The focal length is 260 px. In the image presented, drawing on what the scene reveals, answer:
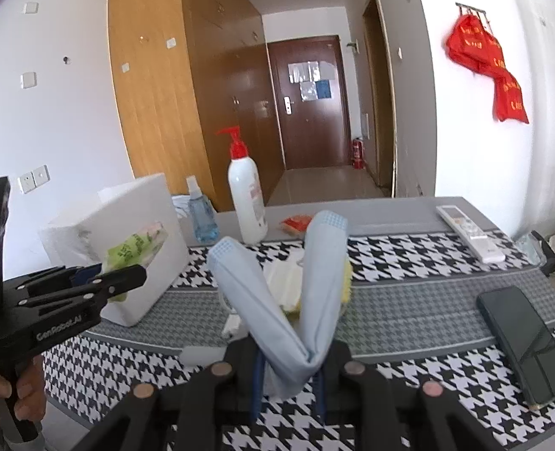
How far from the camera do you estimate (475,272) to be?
281 millimetres

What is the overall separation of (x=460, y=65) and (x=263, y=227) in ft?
4.348

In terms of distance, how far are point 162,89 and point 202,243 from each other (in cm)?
129.7

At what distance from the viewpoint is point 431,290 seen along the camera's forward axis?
274 mm

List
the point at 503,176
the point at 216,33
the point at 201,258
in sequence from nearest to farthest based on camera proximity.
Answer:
1. the point at 201,258
2. the point at 503,176
3. the point at 216,33

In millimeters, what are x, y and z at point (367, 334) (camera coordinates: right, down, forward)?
(93, 111, 238)

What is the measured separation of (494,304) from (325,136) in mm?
3752

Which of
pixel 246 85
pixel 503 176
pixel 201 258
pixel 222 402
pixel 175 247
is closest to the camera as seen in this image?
pixel 222 402

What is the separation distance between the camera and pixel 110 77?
1.241 meters

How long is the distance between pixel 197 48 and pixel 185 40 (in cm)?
15.4

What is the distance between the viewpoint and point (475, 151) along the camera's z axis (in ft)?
3.466

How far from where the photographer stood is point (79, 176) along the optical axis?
1104mm

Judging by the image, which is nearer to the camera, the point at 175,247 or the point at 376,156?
the point at 175,247

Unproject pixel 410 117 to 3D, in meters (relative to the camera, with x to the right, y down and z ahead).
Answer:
(0.851, -0.728, 1.436)

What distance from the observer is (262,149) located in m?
2.719

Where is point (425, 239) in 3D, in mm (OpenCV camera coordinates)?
(242, 18, 376)

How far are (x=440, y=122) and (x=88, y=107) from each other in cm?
192.9

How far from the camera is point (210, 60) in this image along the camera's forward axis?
4.831ft

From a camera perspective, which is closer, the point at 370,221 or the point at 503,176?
the point at 370,221

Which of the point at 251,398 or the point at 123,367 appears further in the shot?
the point at 123,367

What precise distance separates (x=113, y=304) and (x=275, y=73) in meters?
3.847

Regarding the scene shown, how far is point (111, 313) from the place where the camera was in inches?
11.42

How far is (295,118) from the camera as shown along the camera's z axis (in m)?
3.604
